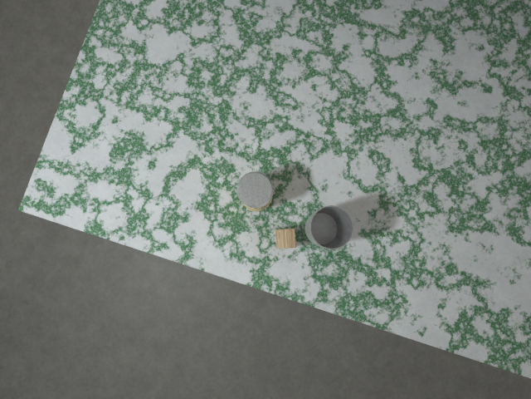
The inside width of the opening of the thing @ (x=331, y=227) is 0.080 m.
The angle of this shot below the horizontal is 84°.
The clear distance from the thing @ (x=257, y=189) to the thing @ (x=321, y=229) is 0.087 m.
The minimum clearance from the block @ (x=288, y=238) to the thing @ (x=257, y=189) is 0.052 m.
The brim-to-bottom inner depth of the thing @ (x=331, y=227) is 0.127 m.
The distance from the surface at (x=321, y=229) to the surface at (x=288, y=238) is 0.090 m.
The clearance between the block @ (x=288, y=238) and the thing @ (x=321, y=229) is 0.023 m.
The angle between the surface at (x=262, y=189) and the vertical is 90°.
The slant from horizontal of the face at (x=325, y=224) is 0°.
